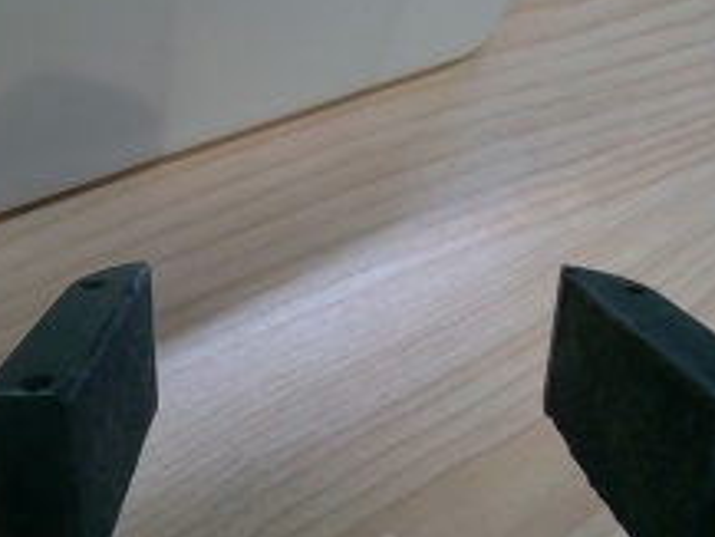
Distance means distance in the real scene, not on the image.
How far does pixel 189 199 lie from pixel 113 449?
8.7 cm

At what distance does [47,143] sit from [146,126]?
0.021 m

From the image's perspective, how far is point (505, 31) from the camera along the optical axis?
217 millimetres

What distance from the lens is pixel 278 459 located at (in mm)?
130

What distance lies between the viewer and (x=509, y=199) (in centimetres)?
18.0

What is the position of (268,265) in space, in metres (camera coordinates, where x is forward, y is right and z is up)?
(0.152, -0.019, 0.001)

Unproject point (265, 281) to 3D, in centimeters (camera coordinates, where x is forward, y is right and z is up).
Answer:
(15.0, -2.0, -0.3)

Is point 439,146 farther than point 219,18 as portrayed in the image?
Yes

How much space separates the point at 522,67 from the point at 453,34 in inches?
1.32

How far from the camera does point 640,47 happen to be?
228mm

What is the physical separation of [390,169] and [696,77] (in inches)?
4.39

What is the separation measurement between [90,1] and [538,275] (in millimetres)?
112

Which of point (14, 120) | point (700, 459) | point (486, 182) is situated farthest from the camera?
point (486, 182)

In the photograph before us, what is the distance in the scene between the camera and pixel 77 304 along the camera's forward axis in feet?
0.269

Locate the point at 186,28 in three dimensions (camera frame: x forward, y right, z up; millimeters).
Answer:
(125, -30, 43)

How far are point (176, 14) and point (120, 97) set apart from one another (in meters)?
0.019

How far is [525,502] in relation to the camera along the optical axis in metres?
0.139

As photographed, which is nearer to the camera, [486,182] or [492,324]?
[492,324]

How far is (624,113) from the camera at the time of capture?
209 millimetres

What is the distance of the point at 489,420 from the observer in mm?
146

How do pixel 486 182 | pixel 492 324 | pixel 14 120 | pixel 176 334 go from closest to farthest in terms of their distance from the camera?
pixel 14 120 < pixel 176 334 < pixel 492 324 < pixel 486 182

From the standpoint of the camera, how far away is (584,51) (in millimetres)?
220

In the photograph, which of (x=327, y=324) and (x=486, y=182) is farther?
(x=486, y=182)
